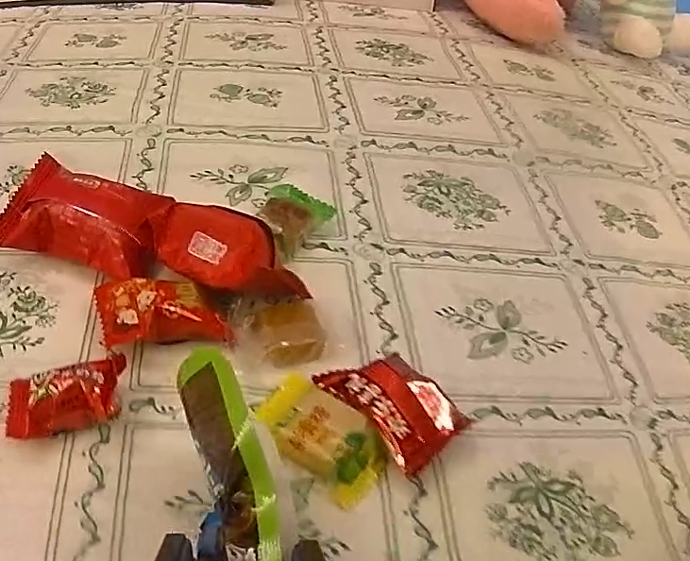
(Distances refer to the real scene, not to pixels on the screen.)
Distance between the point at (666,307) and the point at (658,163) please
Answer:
roughly 14.4 centimetres
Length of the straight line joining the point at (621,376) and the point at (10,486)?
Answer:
roughly 23.4 centimetres
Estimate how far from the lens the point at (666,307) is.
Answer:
roughly 31.4 centimetres
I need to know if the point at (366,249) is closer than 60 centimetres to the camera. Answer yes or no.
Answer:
yes
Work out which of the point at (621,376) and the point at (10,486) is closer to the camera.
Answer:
the point at (10,486)
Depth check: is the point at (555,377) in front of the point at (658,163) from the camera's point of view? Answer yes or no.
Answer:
yes
